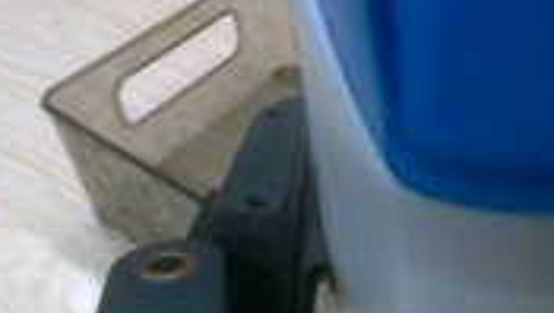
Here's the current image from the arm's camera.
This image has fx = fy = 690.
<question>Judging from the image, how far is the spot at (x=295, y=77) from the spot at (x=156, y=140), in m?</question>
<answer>0.096</answer>
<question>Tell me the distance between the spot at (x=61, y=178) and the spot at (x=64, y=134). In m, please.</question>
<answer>0.081</answer>
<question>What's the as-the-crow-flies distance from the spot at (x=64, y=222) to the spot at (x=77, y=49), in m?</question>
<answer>0.155</answer>
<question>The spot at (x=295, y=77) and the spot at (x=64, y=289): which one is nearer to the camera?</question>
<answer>spot at (x=64, y=289)</answer>
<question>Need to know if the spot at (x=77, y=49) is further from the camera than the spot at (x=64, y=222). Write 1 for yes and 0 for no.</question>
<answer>1</answer>
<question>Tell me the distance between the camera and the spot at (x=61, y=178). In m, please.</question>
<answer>0.387</answer>
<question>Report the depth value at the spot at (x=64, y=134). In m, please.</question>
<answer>0.313</answer>
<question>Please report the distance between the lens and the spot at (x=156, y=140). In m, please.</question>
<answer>0.374</answer>
